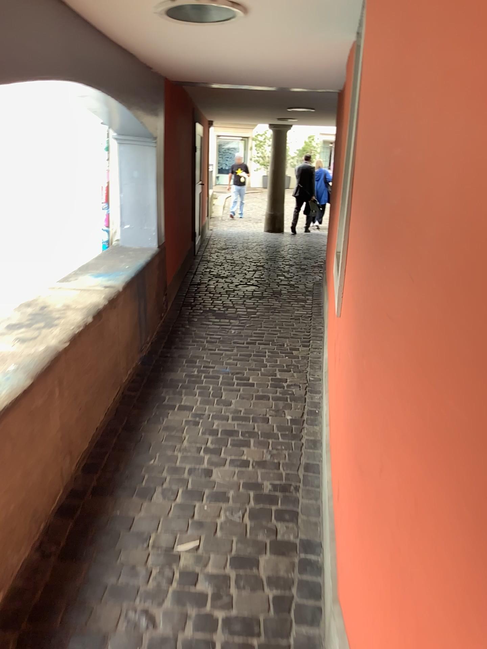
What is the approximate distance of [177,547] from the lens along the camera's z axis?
193cm

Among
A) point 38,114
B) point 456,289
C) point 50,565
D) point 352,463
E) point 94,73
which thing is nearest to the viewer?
point 456,289

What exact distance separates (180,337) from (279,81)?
2.19 m

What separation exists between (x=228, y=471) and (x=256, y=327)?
2210 millimetres

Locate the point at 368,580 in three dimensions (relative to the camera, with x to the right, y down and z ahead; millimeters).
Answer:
(268, 564, 1157)

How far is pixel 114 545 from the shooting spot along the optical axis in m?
1.93

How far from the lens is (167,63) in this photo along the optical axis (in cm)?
346

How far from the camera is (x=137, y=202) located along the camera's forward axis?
14.3 feet

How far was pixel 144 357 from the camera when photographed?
3.79m

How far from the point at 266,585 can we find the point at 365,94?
1.52m

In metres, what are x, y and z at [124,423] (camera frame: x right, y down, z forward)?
(-0.62, 0.56, 2.84)

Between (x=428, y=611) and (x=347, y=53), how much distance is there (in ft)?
10.1

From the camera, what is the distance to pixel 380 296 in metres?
1.13

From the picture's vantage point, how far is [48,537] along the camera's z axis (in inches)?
77.7

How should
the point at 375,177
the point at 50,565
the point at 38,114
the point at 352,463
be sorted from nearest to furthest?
the point at 375,177 < the point at 352,463 < the point at 50,565 < the point at 38,114

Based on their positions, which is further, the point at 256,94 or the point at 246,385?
the point at 256,94

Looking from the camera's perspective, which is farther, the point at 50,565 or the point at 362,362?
the point at 50,565

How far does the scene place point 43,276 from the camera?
15.6 ft

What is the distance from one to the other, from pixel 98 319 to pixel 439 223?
2.15 meters

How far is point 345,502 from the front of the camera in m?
1.53

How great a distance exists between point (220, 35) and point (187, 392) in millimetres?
1951

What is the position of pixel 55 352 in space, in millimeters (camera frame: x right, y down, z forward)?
(-742, 139, 2145)

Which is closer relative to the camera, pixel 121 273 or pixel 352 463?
pixel 352 463
